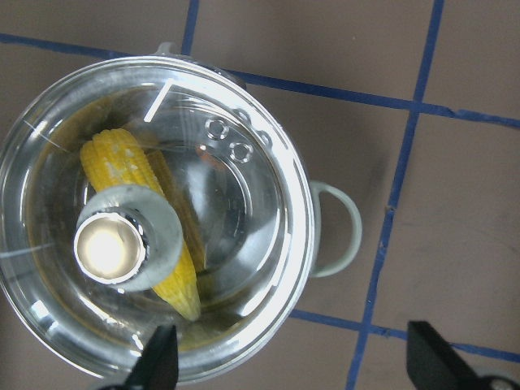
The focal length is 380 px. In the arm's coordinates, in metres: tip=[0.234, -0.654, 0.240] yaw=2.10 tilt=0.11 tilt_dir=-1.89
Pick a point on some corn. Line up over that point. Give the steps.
Corn: pixel (112, 158)
Where the gripper would land: (290, 269)
Offset right in the picture ≈ -0.146 m
Offset up in the picture ≈ 0.088 m
Picture right, in the arm's axes = (cos(yaw), sin(yaw)) = (cos(2.10), sin(2.10)) = (-0.505, 0.863)
Picture up, in the arm's axes = (-sin(yaw), cos(yaw)) = (-0.863, -0.505)
Move = offset right × picture right + offset up × picture up = -0.146 × (-0.505, 0.863) + 0.088 × (-0.863, -0.505) = (-0.002, -0.170) m
Target = tip + move = (0.234, -0.654) + (-0.002, -0.170) = (0.232, -0.824) m
Length of the move = √((-0.002)² + (-0.170)²) = 0.170 m
Already lined up (within 0.02 m)? 0.170 ≥ 0.02, so no
